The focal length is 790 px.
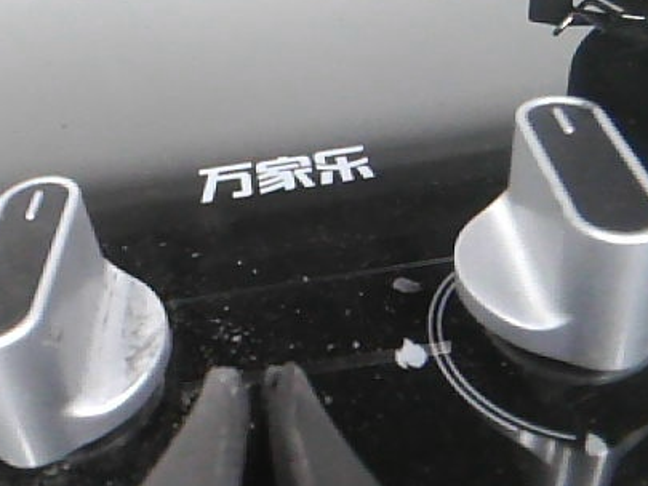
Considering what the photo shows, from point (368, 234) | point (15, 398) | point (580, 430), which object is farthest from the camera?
point (368, 234)

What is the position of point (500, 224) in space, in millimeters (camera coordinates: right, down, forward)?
(37, -4, 170)

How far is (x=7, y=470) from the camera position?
0.506ft

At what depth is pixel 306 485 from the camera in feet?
0.271

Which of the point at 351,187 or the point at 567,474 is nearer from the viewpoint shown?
the point at 567,474

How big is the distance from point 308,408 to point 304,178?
129 mm

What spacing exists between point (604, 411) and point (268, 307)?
7.3 cm

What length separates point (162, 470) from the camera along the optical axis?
0.083m

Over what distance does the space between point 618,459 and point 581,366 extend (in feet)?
0.058

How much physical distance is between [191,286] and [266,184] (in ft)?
0.145

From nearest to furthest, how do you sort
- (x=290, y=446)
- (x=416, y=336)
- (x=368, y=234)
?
(x=290, y=446)
(x=416, y=336)
(x=368, y=234)

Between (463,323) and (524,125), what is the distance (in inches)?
1.74

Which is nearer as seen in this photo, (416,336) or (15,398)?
(15,398)

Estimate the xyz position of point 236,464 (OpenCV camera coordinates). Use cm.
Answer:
(-1.0, 2.4, 8.6)

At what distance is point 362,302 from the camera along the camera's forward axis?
0.183m

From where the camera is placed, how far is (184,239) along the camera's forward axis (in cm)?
20.6

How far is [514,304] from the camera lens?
0.157 meters

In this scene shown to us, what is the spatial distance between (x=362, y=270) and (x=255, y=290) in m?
0.026

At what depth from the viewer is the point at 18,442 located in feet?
0.449

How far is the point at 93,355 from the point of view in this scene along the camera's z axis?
5.88 inches

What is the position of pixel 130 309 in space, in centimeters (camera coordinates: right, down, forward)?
(-4.1, 1.4, 16.3)

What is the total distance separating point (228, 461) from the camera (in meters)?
0.086

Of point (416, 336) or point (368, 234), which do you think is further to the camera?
point (368, 234)
